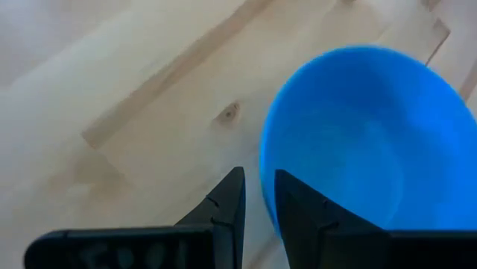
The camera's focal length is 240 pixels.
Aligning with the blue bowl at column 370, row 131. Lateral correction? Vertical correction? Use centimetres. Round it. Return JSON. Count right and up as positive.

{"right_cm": 8, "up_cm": 0}

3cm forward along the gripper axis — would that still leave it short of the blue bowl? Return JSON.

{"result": true}

